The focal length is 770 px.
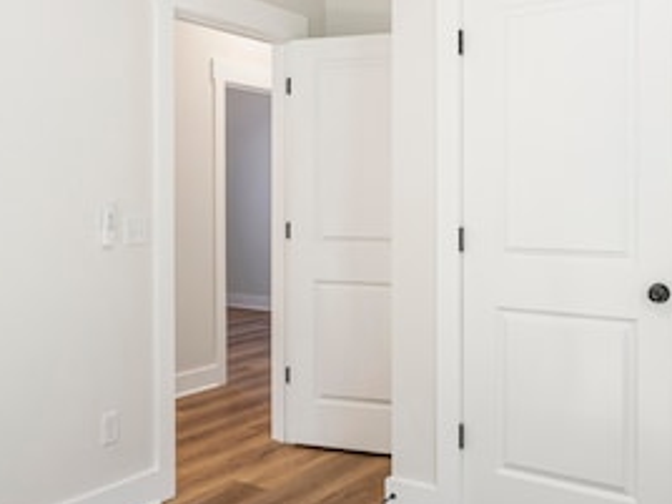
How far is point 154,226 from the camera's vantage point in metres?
3.05

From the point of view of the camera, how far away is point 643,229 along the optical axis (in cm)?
245

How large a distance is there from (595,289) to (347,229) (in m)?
1.38

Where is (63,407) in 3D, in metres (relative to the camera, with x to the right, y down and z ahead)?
(-0.98, 0.55, 2.77)

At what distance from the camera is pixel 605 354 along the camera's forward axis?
2.56m

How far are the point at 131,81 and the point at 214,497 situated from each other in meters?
1.71

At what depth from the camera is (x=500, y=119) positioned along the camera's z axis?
2.69m

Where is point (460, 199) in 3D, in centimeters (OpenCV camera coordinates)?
(45, -20, 282)

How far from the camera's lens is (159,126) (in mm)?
3032

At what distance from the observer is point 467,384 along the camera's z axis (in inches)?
113

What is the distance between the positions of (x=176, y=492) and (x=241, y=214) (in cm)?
595

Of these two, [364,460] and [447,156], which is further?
[364,460]

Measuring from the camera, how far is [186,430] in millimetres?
4086

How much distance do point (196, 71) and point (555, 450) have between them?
11.0 ft

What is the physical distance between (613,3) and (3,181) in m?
2.08

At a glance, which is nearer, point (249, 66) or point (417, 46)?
point (417, 46)

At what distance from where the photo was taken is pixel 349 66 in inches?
141

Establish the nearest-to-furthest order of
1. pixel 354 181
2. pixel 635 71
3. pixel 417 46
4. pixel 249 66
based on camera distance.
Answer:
pixel 635 71
pixel 417 46
pixel 354 181
pixel 249 66

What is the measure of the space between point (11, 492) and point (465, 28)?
225cm

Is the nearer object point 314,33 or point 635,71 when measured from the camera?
point 635,71

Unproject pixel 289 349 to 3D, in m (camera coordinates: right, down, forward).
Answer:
(-0.23, 0.48, 3.85)

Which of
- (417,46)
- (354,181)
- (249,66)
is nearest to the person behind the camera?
(417,46)

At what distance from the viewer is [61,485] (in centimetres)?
277
